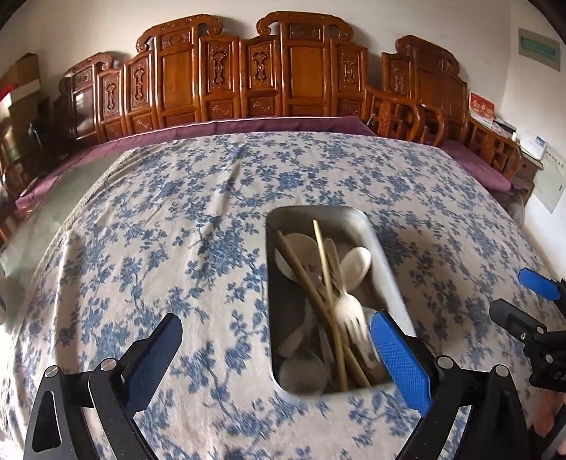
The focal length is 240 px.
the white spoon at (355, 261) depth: 10 inches
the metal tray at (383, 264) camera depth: 9 inches
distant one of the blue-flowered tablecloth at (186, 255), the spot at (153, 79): The spot at (153, 79)
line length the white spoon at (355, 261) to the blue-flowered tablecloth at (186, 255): 8 inches
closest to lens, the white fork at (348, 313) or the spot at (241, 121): The white fork at (348, 313)
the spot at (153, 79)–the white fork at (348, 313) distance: 58 inches
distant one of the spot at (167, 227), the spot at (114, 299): The spot at (167, 227)
